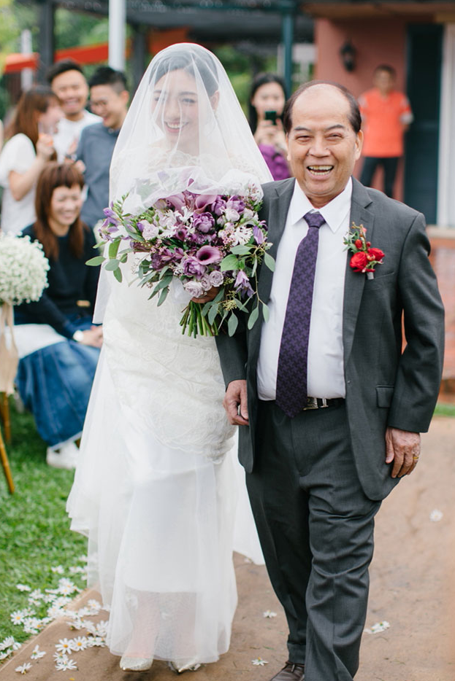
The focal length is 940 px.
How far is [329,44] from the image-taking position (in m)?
14.3

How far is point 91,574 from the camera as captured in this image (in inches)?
151

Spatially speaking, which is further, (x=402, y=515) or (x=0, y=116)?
(x=0, y=116)

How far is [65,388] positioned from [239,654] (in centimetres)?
258

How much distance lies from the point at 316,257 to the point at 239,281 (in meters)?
0.27

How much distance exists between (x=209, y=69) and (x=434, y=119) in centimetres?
1165

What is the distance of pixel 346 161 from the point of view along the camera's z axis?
125 inches

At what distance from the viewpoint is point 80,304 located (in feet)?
21.2

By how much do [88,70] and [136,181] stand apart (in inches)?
1085

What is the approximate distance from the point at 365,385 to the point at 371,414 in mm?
104

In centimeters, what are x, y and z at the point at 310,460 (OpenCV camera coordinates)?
(28, 41, 319)

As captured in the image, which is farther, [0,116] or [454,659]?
[0,116]

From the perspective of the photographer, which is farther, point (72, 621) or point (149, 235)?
point (72, 621)

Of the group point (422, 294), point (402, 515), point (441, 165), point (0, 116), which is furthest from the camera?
point (0, 116)

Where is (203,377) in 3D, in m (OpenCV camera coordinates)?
(-0.09, 0.14, 3.56)

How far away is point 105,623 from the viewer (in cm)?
407

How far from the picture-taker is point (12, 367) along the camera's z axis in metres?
5.74

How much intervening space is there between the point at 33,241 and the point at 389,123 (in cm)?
788

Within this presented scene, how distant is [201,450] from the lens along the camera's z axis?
141 inches

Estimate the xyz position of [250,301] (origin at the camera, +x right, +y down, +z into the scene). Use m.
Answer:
(0.08, -0.14, 3.28)

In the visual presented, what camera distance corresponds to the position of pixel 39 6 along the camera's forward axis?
47.9 feet

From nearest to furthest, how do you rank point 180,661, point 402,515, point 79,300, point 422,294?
1. point 422,294
2. point 180,661
3. point 402,515
4. point 79,300

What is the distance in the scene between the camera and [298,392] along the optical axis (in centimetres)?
313
